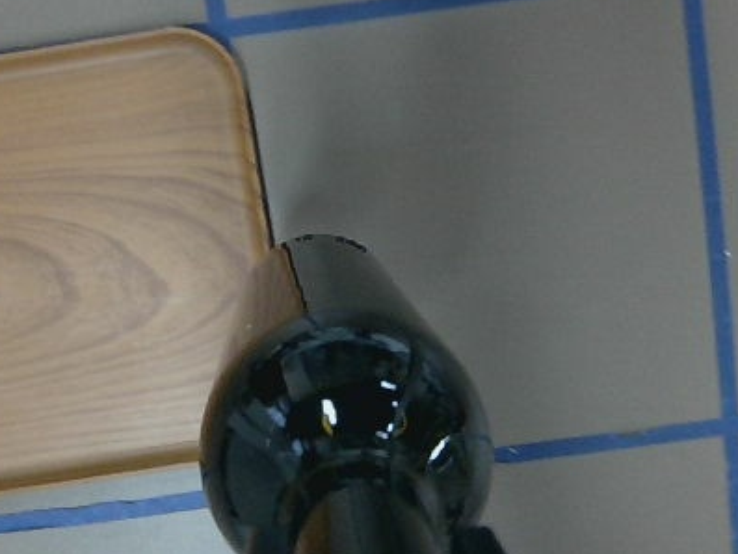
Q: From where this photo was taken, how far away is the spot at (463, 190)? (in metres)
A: 0.456 metres.
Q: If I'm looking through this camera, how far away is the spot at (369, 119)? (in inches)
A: 17.6 inches.
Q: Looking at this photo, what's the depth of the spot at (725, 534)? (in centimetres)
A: 49.0 centimetres.
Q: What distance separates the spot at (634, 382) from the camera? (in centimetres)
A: 47.6 centimetres.
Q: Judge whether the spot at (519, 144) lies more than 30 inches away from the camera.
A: No.
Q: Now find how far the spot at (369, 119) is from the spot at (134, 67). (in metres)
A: 0.124 metres.
